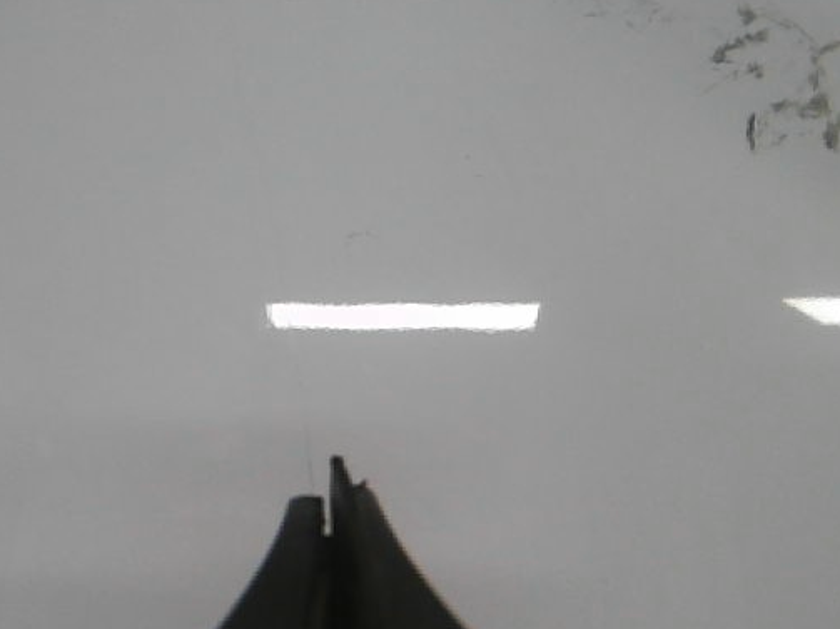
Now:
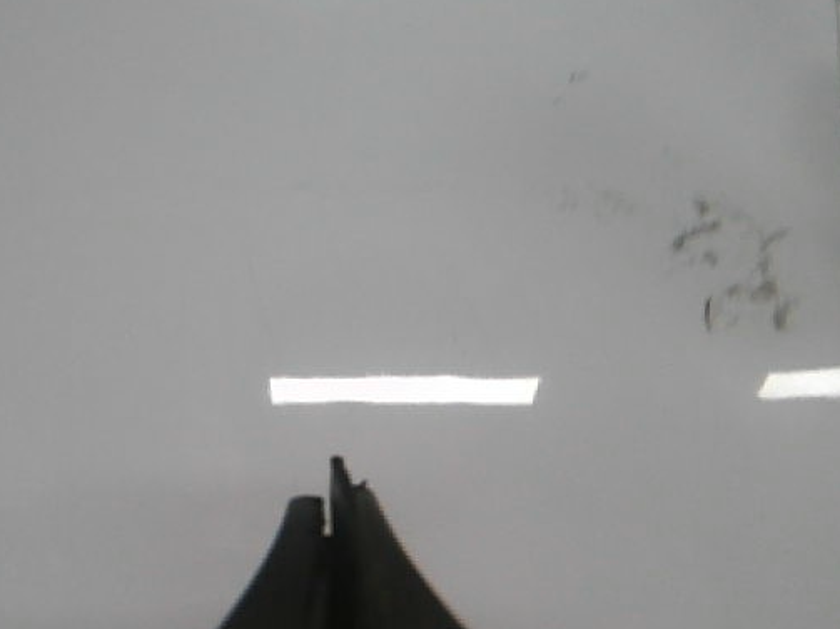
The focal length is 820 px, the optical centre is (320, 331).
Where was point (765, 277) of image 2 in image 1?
[816, 92]
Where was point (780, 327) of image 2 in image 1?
[831, 147]
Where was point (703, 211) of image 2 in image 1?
[748, 20]
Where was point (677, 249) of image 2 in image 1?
[718, 62]
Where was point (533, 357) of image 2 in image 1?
[556, 183]
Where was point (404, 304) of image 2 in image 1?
[413, 126]
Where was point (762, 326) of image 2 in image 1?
[811, 144]
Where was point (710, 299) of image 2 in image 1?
[754, 115]
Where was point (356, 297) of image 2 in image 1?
[359, 120]
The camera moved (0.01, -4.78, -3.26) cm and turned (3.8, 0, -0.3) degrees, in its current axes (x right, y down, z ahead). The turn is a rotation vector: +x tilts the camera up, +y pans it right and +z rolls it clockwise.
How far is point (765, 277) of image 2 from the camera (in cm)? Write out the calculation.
Match in image 1: (816, 92)
Lens distortion: small
Corrected for the turn = (816, 92) rotated by (-3.8, 0, 0.3) degrees = (809, 153)
Parallax in y = 153 - 277 = -124 px
Pixels from centre = 153 - 331 = -178 px
Depth = (focal length * move down - pixels from centre * move ahead) / parallax = (820 * (-4.78) - (-178) * (-3.26)) / (-124) = (-3919.6 - 580.28) / (-124) = -4499.88 / (-124) = 36.3 cm
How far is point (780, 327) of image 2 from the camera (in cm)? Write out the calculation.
Match in image 1: (831, 147)
Lens distortion: small
Corrected for the turn = (831, 147) rotated by (-3.8, 0, 0.3) degrees = (825, 206)
Parallax in y = 206 - 327 = -121 px
Pixels from centre = 206 - 331 = -125 px
Depth = (focal length * move down - pixels from centre * move ahead) / parallax = (820 * (-4.78) - (-125) * (-3.26)) / (-121) = (-3919.6 - 407.5) / (-121) = -4327.1 / (-121) = 35.8 cm
